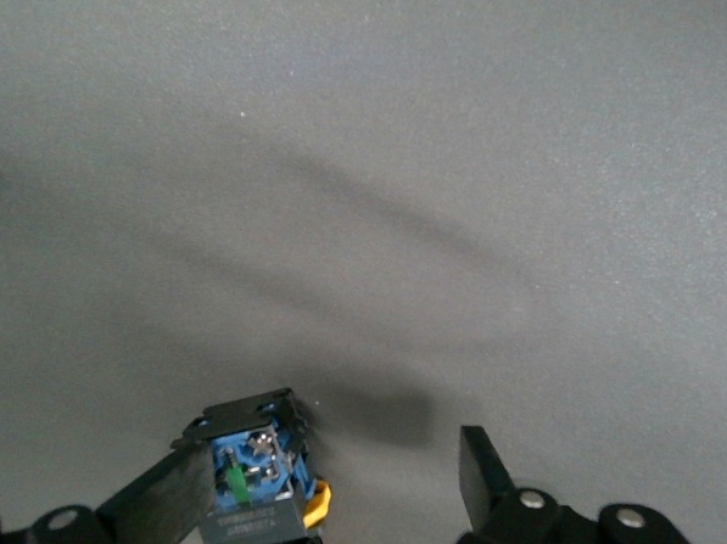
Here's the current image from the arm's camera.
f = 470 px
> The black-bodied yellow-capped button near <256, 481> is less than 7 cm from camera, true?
Nope
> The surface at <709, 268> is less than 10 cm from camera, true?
Nope
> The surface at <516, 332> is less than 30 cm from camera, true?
Yep
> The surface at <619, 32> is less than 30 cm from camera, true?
Yep
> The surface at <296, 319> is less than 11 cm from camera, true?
Nope
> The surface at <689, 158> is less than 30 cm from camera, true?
Yep
